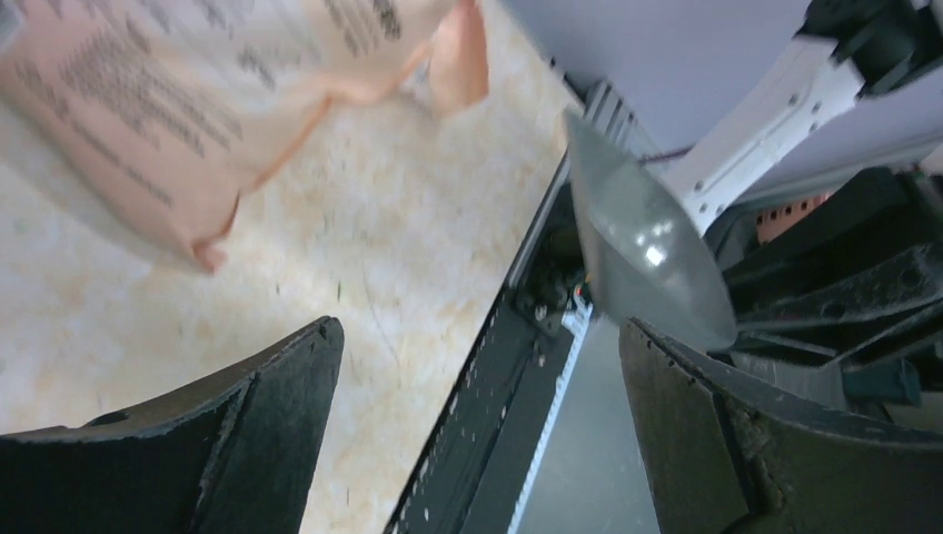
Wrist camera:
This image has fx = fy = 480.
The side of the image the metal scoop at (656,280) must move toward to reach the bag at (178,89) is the left.
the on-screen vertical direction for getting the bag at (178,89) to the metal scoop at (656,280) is down
